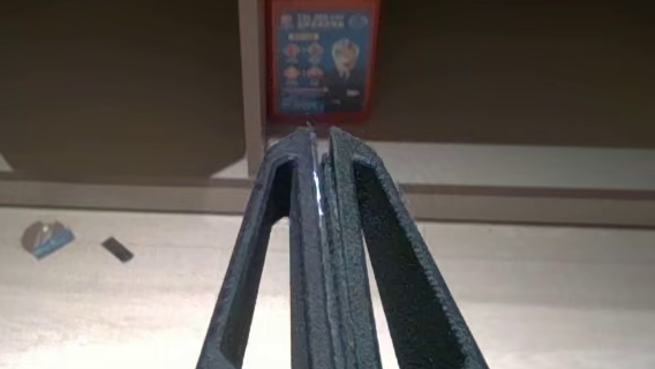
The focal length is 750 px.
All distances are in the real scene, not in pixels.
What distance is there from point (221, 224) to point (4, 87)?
0.38 meters

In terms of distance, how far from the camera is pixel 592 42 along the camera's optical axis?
115.7 centimetres

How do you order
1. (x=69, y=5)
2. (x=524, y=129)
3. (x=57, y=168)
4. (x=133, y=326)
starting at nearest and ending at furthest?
1. (x=133, y=326)
2. (x=57, y=168)
3. (x=524, y=129)
4. (x=69, y=5)

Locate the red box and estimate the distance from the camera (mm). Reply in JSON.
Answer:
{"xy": [324, 35], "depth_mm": 930}

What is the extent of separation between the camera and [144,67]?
1080 millimetres

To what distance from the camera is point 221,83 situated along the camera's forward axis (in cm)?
106.5

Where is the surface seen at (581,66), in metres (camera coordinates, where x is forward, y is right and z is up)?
(1.120, 0.362, 0.171)

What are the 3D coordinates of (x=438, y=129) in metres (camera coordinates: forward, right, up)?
(1.022, 0.145, 0.074)

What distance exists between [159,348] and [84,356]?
88 millimetres

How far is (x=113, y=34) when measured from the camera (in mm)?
1123

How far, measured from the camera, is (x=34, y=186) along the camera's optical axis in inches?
37.73

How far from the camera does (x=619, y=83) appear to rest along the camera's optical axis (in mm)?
1100

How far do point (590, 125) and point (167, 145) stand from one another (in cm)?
56.6

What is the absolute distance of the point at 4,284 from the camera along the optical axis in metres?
0.91

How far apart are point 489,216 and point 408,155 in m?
0.13

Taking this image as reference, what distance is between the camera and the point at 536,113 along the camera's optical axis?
1053 mm

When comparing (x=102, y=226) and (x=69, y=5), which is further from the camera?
(x=69, y=5)

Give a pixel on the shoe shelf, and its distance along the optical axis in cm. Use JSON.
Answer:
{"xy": [551, 168], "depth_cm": 98.6}

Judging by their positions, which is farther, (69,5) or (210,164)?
(69,5)
